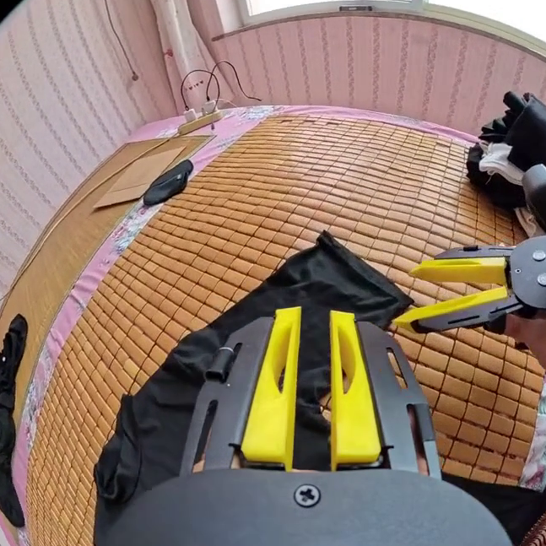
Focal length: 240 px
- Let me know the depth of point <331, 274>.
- About 331 millimetres.
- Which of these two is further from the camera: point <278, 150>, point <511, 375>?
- Point <278, 150>.
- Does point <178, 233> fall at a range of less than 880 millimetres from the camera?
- Yep.
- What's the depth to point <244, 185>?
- About 528 millimetres.
